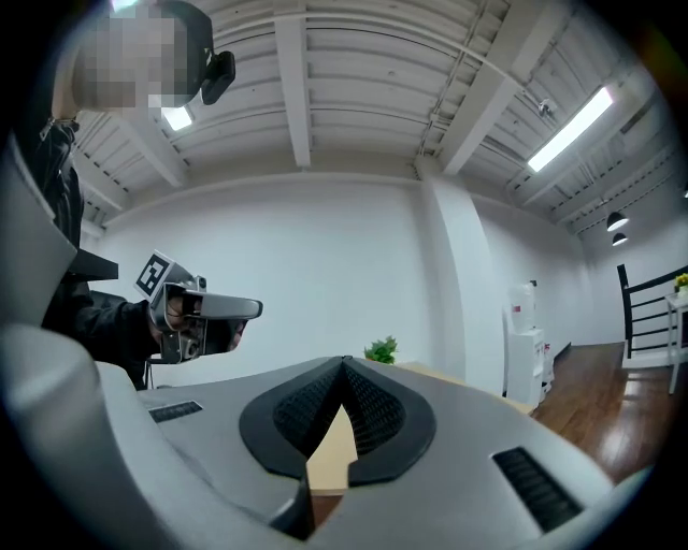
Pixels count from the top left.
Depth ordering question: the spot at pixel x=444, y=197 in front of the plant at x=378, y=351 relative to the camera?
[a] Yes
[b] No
[b] No
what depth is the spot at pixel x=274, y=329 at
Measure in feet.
5ft.
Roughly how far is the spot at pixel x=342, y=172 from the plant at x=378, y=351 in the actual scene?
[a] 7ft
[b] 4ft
[a] 7ft
